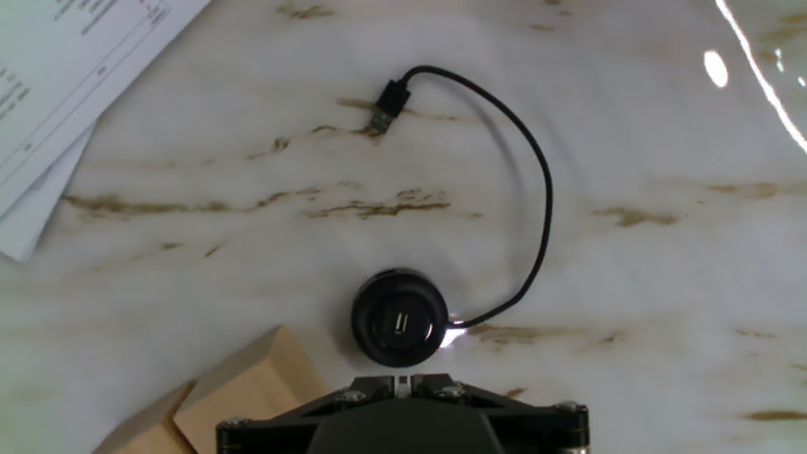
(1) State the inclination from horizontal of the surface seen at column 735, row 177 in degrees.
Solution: 0 degrees
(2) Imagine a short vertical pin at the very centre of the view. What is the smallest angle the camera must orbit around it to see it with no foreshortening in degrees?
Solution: 81 degrees
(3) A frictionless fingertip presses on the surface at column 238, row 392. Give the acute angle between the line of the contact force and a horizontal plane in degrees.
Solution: 88 degrees
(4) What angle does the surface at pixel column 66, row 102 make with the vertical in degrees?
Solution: 90 degrees
